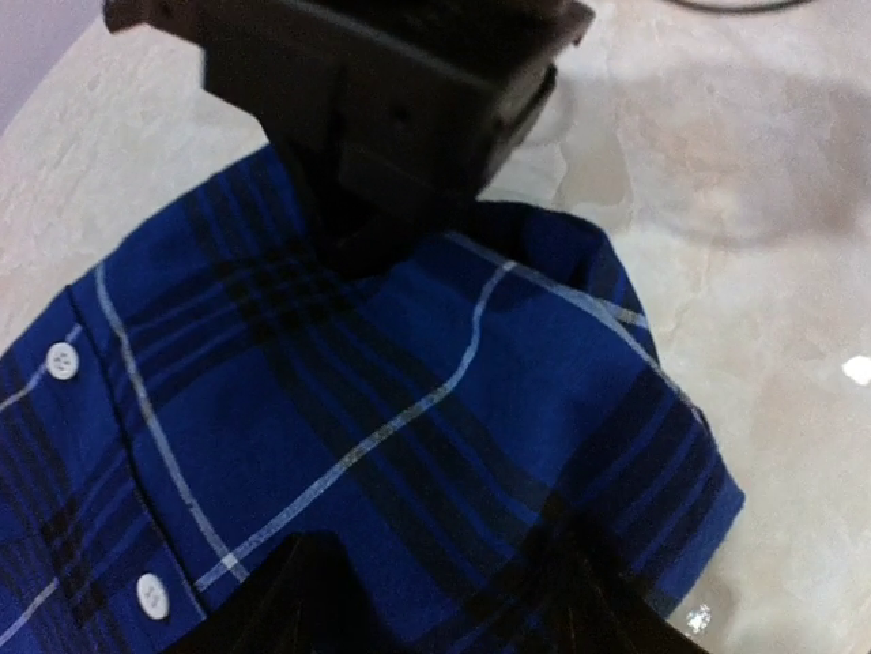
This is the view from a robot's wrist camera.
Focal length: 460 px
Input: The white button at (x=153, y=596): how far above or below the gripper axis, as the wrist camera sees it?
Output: To bring the jaws onto the white button at (x=153, y=596) vertically in the wrist view, the gripper should travel 0.018 m down.
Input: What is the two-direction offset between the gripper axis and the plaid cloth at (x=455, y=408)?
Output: Pointing the fingers straight at the plaid cloth calls for a shift of 0.005 m right and 0.021 m up.
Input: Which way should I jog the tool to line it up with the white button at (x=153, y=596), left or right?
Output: Aligning the TCP with the white button at (x=153, y=596) requires a shift to the left.
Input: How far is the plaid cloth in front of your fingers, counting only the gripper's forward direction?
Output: The approach depth from the fingertips to the plaid cloth is about 0.029 m.
